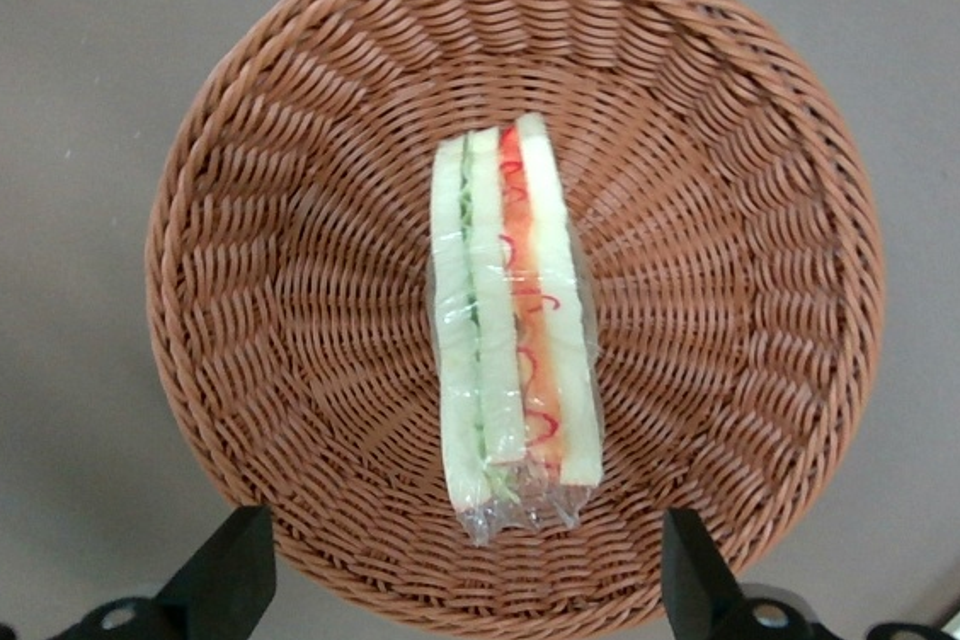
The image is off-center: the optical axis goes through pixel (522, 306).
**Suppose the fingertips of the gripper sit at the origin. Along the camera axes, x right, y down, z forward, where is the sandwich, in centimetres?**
(1.0, -4.2, 5.0)

